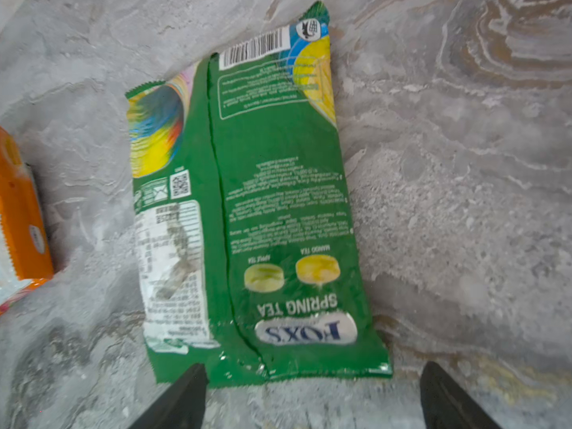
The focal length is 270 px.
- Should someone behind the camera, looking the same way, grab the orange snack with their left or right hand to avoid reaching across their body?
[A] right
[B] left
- B
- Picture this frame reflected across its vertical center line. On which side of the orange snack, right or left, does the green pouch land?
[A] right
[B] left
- B
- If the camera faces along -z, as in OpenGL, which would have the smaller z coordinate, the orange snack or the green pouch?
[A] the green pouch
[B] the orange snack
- B
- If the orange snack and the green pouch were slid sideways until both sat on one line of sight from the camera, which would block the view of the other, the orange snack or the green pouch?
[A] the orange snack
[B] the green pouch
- B
